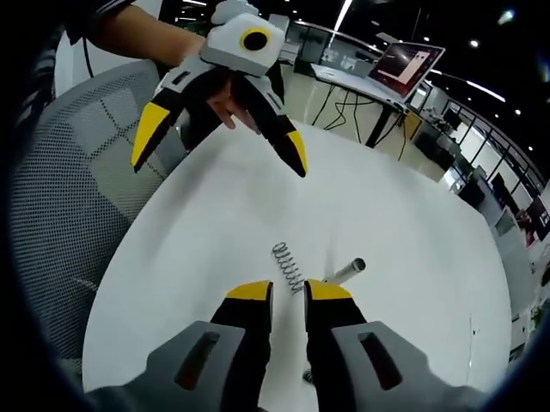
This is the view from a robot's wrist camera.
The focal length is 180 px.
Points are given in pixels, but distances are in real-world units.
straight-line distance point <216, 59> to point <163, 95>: 6.7 centimeters
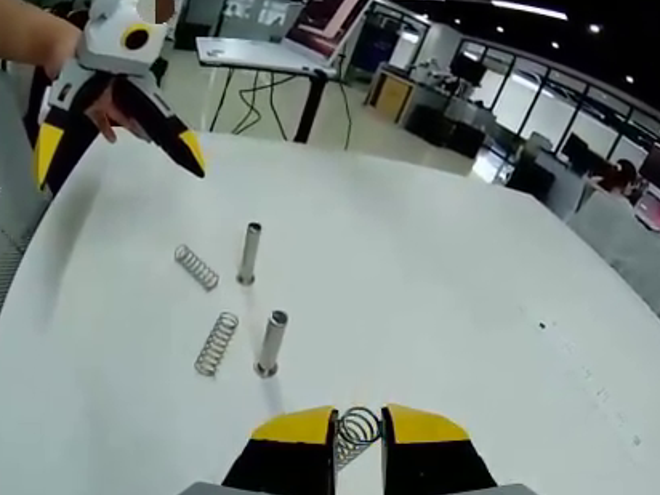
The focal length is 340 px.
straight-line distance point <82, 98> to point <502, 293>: 52.1 centimeters
